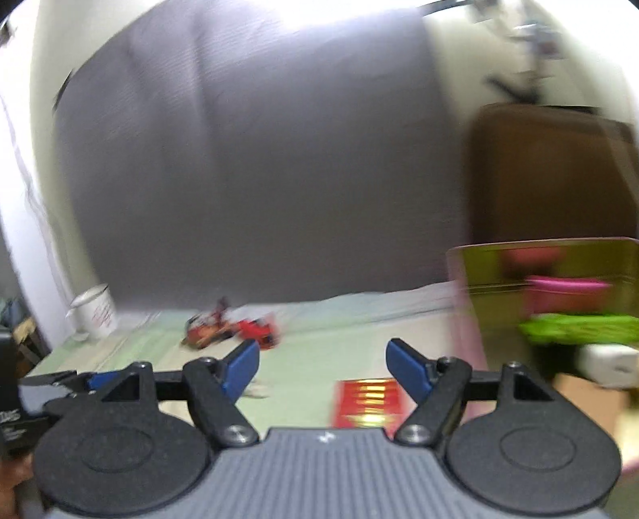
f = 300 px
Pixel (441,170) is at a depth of 0.360 meters.
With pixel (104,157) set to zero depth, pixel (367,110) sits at -0.091 meters.
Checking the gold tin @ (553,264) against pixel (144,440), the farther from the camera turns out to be the gold tin @ (553,264).
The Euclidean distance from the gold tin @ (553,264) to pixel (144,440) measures 0.430 meters.
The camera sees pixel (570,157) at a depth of 0.296 meters.
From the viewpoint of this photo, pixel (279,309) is 0.458 meters away.
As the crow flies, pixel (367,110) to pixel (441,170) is 0.124 meters.
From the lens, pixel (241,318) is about 0.460 meters away.
